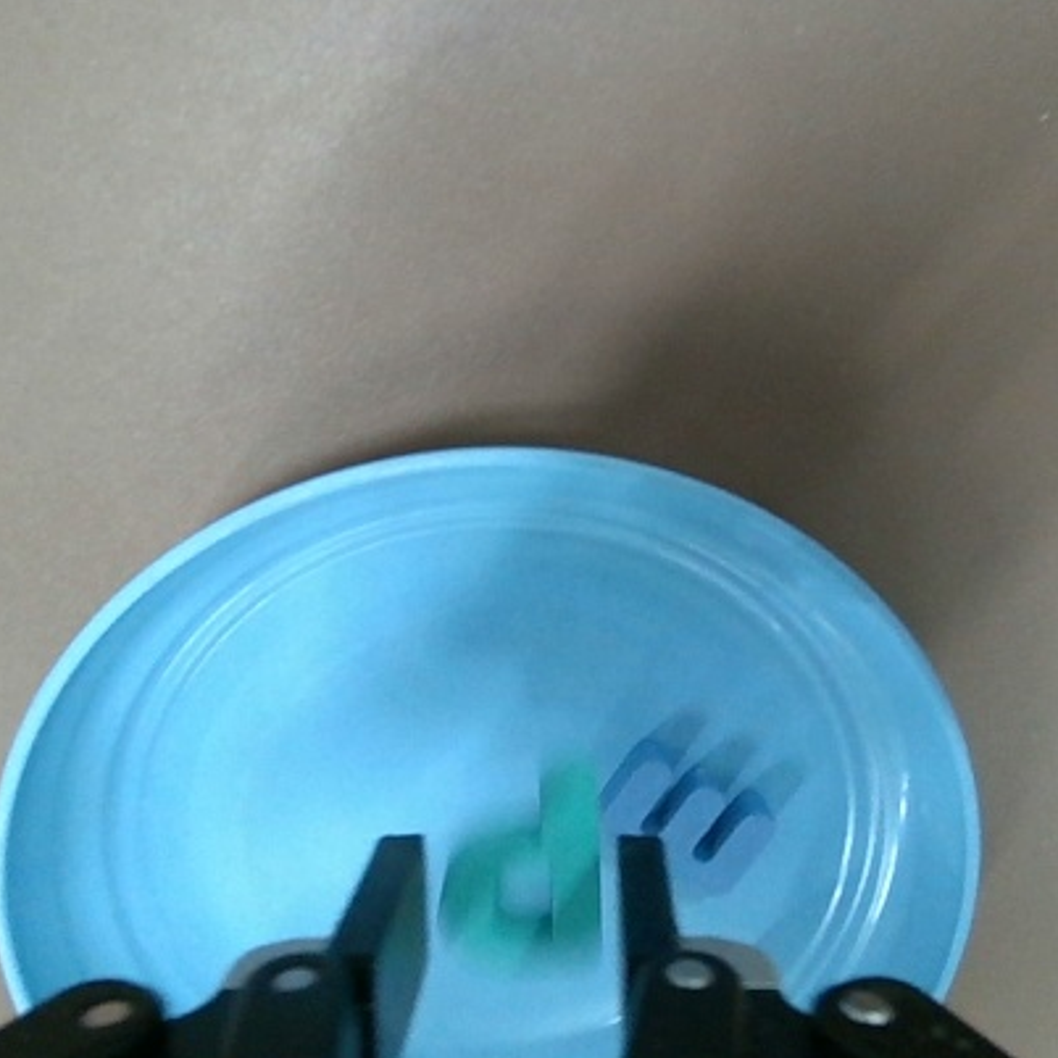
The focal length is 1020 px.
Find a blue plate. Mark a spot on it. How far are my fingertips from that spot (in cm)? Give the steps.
Where the fingertips would meet: pixel (517, 894), depth ≈ 16.4 cm
Blue plate: pixel (517, 656), depth ≈ 21.0 cm
Forward = object depth − fingertip depth = 21.0 − 16.4 = 4.6 cm
Right of the fingertips ≈ -0.3 cm
Down from the fingertips ≈ -3.2 cm
Distance = √(forward² + right² + down²) = √(4.6² + (-0.3)² + (-3.2)²) = 5.6 cm
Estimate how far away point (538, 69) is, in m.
0.18
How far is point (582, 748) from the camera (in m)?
0.22
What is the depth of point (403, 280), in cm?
19.1
